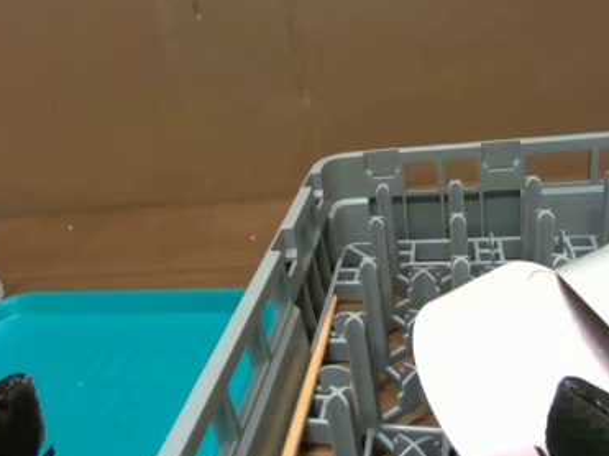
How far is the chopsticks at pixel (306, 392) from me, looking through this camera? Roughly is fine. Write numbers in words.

three hundred thirty-four millimetres

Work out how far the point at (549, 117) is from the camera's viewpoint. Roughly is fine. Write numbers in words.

five hundred fifty-one millimetres

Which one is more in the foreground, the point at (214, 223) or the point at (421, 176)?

the point at (421, 176)

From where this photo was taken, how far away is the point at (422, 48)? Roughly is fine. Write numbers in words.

five hundred forty-three millimetres

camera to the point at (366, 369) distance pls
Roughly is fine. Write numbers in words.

two hundred seventy-seven millimetres

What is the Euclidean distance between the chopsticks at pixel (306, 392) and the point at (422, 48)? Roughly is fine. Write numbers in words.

three hundred seventy-five millimetres

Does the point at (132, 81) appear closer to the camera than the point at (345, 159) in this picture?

no

